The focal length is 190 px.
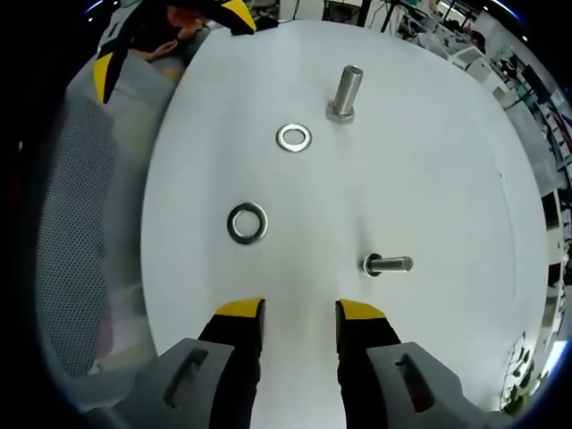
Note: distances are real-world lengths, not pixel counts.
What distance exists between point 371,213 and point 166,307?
21.3cm

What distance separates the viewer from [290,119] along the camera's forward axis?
0.185m

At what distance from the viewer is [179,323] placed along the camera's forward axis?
0.440ft

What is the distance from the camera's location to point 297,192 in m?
0.165

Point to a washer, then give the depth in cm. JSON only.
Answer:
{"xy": [248, 222], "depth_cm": 15.7}

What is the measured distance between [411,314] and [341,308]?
0.113 metres

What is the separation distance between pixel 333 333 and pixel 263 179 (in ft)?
0.493

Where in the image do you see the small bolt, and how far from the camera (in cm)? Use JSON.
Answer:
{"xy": [386, 265], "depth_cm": 11.5}

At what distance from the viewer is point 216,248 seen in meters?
0.152

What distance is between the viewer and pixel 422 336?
135 millimetres

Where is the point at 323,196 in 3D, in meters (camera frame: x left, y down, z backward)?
(-0.028, -0.020, -0.166)

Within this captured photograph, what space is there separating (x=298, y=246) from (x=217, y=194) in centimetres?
8.6

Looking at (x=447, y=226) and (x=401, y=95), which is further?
(x=401, y=95)

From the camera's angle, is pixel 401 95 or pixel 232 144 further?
pixel 401 95

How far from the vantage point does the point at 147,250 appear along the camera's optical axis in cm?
14.9

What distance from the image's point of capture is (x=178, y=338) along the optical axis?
13.0cm

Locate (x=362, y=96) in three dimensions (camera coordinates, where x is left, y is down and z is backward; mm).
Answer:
(-92, -160, -201)

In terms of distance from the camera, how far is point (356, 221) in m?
0.161

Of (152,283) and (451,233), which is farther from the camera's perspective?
(451,233)
